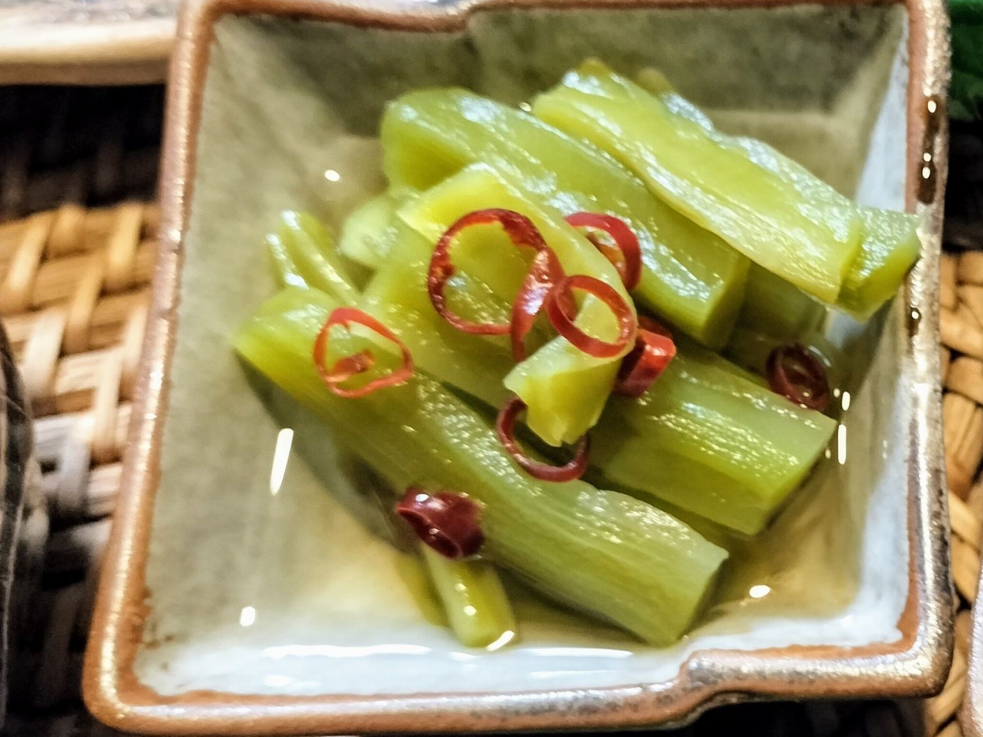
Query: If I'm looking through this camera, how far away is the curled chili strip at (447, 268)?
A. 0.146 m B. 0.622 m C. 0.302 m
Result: A
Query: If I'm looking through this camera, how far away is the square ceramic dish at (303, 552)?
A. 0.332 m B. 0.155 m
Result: B
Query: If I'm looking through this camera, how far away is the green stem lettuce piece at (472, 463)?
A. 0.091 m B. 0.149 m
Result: B
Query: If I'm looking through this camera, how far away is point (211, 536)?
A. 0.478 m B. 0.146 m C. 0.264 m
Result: B
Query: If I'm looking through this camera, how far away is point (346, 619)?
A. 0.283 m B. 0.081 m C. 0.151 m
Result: C
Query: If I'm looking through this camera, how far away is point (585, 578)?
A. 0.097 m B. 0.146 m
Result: B
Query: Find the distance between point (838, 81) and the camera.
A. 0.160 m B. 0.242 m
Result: A
